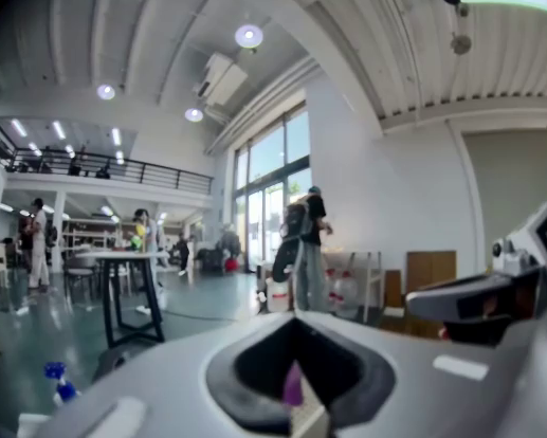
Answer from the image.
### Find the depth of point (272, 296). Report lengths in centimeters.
177.7 centimeters from the camera.

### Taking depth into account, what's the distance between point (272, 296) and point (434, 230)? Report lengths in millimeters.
It comes to 2120 millimeters.

